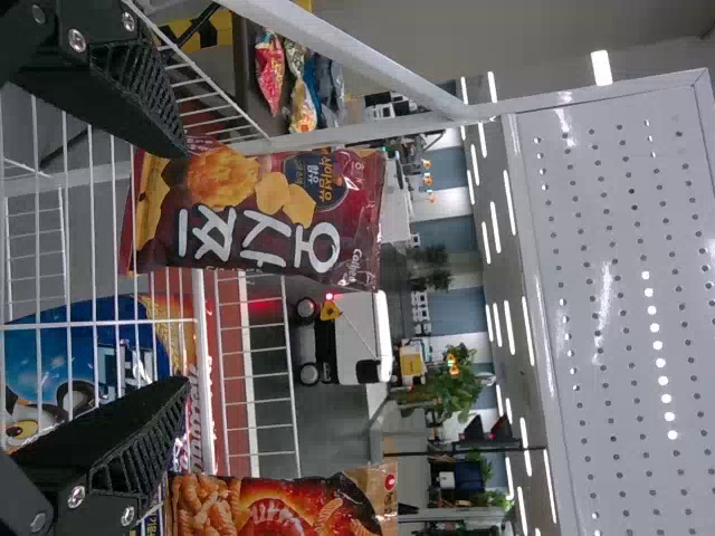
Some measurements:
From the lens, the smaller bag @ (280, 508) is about 38 cm away.
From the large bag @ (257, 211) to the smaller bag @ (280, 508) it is 26 cm.
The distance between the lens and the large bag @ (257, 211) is 40 cm.
